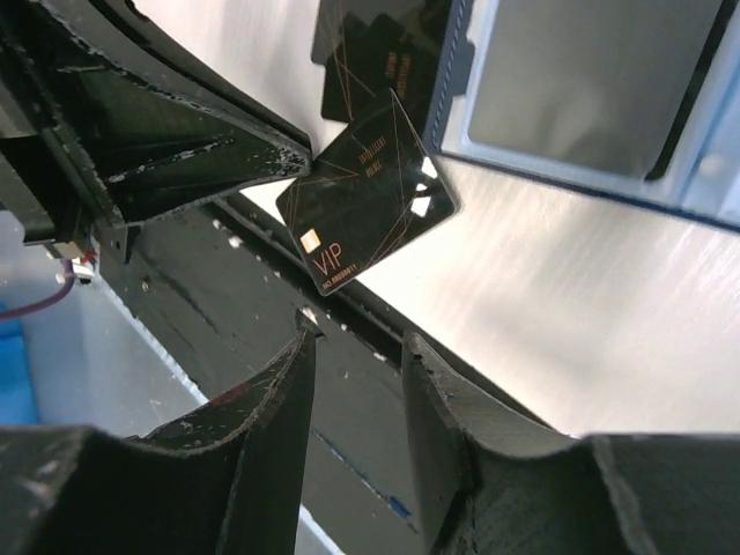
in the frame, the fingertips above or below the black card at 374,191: below
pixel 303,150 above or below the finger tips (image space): above
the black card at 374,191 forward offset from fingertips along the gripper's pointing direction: 7 cm
